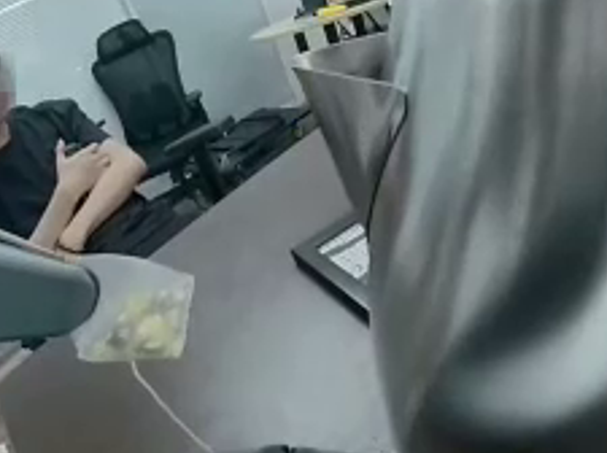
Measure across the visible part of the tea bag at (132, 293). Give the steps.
True span ≈ 4.2 cm
Edge pixels: (132, 257), (132, 362)
Span in pixels = 362 - 257 = 105 px
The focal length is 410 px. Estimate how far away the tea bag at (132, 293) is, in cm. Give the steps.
Depth = focal length × true span / span in pixels = 410 × 4.2 / 105 = 16.4 cm
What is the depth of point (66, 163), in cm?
101.3
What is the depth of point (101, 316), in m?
0.151
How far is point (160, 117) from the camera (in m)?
2.305
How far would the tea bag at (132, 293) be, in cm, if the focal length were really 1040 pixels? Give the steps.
Depth = focal length × true span / span in pixels = 1040 × 4.2 / 105 = 41.6 cm
